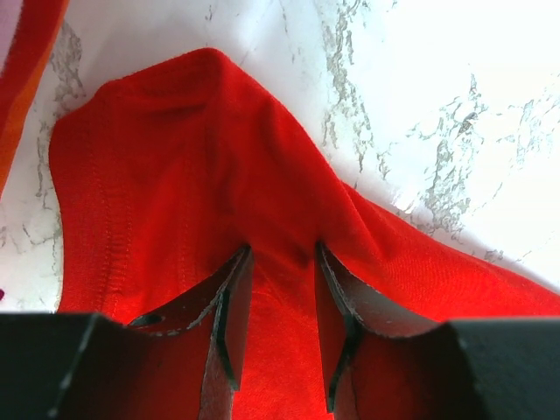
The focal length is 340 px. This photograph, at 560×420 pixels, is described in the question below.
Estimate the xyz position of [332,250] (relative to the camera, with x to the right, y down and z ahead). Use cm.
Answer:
(2.1, 1.7, 14.8)

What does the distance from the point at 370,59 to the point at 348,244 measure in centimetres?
7.3

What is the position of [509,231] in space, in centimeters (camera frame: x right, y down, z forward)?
(11.7, 1.0, 17.7)

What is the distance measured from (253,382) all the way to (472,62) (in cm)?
18.2

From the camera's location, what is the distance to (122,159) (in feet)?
0.405

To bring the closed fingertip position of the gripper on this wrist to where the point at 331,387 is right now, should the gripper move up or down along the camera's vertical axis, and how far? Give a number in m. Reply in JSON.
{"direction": "down", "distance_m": 0.029}

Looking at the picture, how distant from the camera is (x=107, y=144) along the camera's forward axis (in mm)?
121

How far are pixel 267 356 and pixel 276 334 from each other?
0.014 metres

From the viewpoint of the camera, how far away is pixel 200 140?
125 millimetres

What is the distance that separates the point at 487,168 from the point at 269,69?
0.111 metres

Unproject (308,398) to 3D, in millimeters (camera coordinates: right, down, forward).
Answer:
(13, 106, 193)

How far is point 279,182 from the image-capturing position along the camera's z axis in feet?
0.438

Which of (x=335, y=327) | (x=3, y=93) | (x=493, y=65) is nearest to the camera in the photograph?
(x=335, y=327)

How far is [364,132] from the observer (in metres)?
0.141

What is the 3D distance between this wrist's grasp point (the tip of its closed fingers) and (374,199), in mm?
49

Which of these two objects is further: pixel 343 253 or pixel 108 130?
pixel 343 253

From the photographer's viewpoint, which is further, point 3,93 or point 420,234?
point 420,234

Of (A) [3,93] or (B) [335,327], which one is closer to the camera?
(B) [335,327]

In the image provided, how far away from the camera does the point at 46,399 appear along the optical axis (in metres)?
0.029

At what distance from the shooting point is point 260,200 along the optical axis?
13.6 cm

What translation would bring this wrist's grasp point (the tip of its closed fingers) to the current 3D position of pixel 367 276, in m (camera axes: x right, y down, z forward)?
(0.039, 0.011, 0.006)

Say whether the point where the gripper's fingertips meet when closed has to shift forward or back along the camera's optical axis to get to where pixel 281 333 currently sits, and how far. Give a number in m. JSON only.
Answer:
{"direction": "forward", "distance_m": 0.023}

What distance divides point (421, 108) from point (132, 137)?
113 mm

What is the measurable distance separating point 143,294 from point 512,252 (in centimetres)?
18.9

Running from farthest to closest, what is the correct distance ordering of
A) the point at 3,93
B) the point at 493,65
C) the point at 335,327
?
the point at 493,65, the point at 3,93, the point at 335,327

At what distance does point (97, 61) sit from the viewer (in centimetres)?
11.3

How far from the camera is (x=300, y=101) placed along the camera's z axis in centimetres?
13.1
